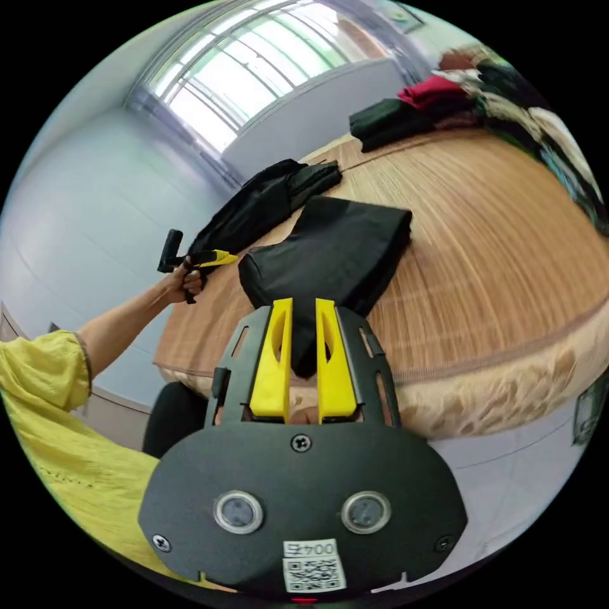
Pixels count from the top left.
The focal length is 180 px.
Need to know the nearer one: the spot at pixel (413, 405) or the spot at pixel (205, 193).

the spot at pixel (413, 405)

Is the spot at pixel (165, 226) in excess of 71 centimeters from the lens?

yes

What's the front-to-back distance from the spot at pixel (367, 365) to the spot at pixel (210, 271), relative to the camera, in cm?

72.7 centimeters

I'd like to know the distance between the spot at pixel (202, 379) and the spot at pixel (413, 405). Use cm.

49.3 centimeters

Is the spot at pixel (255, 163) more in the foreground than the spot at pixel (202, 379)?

no

